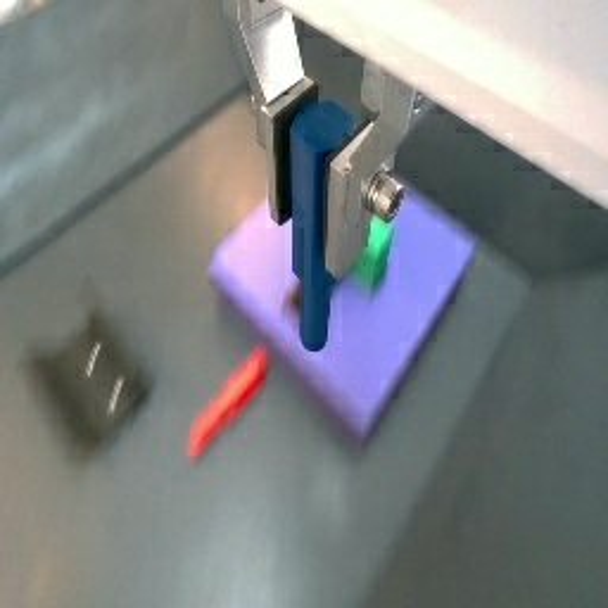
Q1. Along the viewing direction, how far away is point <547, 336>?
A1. Looks like 40.9cm.

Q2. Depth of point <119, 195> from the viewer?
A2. Estimated at 56.8cm.

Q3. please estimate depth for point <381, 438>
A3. Roughly 40.5cm from the viewpoint.

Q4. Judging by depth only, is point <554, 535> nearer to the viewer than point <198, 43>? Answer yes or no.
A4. yes

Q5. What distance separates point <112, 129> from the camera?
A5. I'd estimate 57.0cm.

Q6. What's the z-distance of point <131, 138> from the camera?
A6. The camera is 58.5cm from point <131, 138>.

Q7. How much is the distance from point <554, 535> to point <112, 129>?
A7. Close to 65.2cm.

